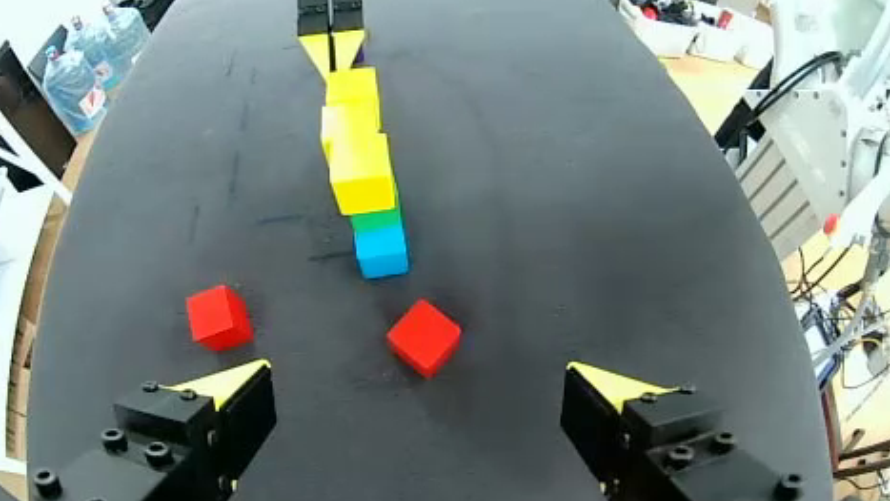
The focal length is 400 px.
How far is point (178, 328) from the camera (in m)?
0.246
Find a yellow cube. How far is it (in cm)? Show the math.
Location: (363, 176)
Opposite edges: (355, 133), (366, 212)
Size in pixels = √((366 − 355)² + (212 − 133)²) = 80 px
True size ≈ 4.3 cm
Depth = focal length × true size / size in pixels = 400 × 4.3 / 80 = 21.5 cm
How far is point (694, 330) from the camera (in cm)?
23.2
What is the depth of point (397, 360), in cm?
23.6
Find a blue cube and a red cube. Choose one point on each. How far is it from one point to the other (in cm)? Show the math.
Blue cube: at (380, 246), depth ≈ 24.2 cm
Red cube: at (425, 338), depth ≈ 21.3 cm
Offset across the image ≈ 5.6 cm
Depth offset = 24.2 − 21.3 = 2.9 cm
Total distance = √(offset across the image² + depth offset²) = √(5.6² + 2.9²) = 6.3 cm
